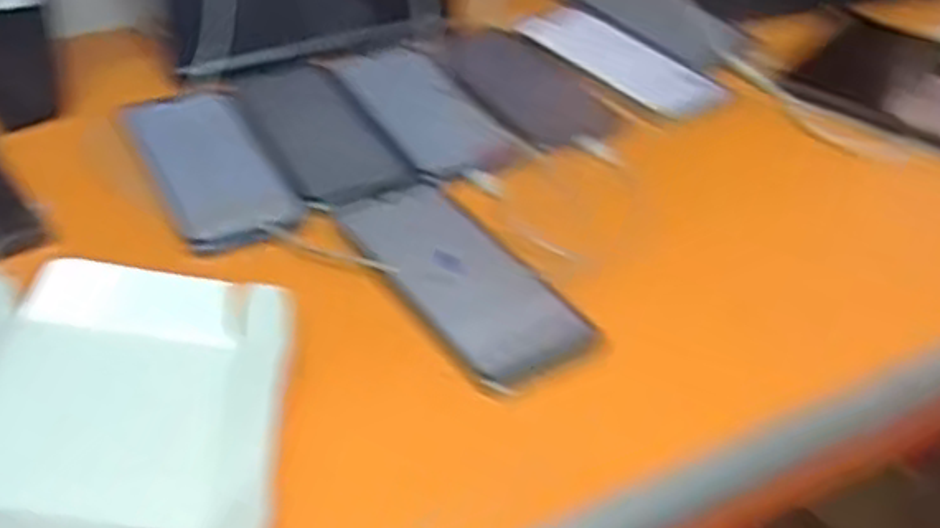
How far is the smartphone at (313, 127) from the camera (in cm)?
68.4
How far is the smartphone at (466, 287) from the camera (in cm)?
58.6
